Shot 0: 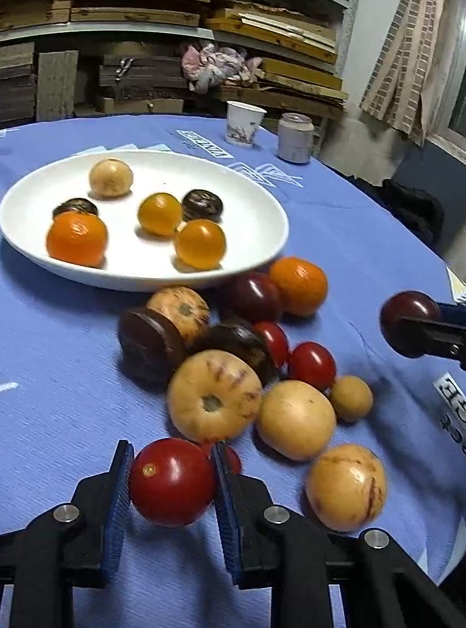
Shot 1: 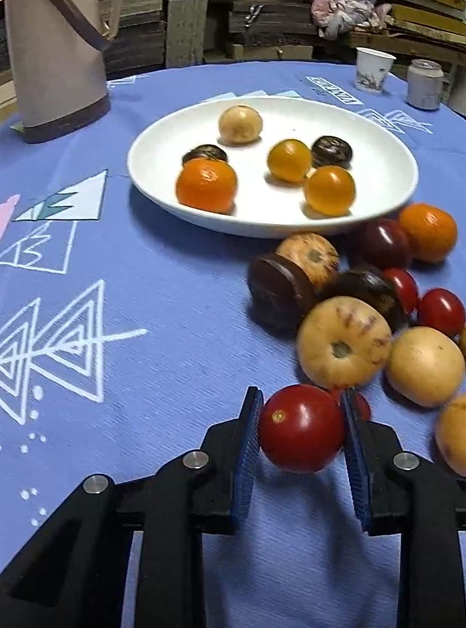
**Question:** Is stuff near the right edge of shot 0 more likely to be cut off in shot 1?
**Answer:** yes

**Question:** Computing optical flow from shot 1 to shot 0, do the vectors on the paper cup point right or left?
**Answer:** left

